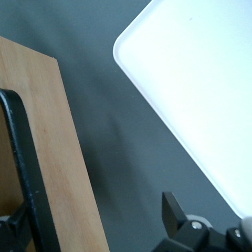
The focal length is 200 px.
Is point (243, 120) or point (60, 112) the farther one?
point (243, 120)

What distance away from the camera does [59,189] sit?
0.188 meters

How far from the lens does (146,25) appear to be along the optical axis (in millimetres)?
359

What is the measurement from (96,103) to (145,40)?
150 mm

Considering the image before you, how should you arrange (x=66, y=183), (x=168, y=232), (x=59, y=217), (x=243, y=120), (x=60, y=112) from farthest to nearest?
(x=243, y=120)
(x=60, y=112)
(x=66, y=183)
(x=59, y=217)
(x=168, y=232)

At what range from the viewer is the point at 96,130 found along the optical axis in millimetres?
412

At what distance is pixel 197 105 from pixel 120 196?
0.224 metres

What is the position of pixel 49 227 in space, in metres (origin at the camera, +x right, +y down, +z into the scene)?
(-0.044, 0.058, 0.112)

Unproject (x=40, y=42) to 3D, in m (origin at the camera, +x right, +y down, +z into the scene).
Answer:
(-0.197, -0.191, 0.451)

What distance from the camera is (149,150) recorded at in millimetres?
374

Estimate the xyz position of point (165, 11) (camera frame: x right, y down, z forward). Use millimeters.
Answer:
(67, -194, 345)

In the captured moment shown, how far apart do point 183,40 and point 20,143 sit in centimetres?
31.1

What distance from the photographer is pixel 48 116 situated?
0.212 m

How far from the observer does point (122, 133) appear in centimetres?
39.1

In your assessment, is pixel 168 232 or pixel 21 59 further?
pixel 21 59

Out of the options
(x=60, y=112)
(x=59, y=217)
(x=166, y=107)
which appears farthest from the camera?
(x=166, y=107)

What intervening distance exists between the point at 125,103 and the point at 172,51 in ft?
0.400

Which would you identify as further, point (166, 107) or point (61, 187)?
point (166, 107)

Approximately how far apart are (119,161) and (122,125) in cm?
7.2

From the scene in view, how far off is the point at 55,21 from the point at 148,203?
1.403ft

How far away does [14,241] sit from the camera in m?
0.077

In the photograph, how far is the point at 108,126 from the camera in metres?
0.402

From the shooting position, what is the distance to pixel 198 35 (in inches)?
12.97
